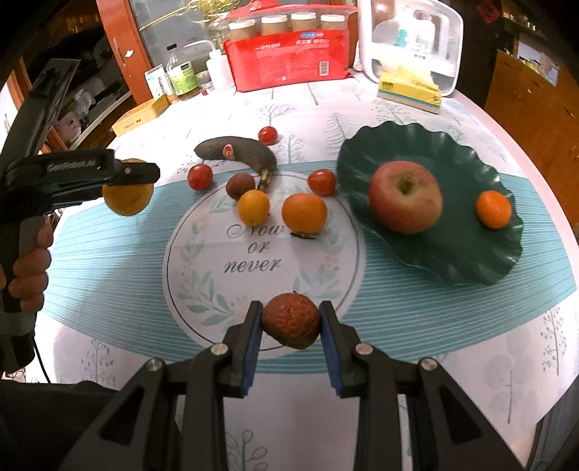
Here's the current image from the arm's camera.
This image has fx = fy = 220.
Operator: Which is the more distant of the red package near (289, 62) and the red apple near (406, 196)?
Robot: red package
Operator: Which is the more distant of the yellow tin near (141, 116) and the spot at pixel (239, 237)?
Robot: yellow tin near (141, 116)
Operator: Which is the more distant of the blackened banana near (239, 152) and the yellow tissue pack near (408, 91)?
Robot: yellow tissue pack
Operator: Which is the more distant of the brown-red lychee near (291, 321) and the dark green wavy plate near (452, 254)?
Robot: dark green wavy plate
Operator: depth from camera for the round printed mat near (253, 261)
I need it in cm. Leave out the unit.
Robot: 19.9
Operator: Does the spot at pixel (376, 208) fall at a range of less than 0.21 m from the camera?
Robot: yes
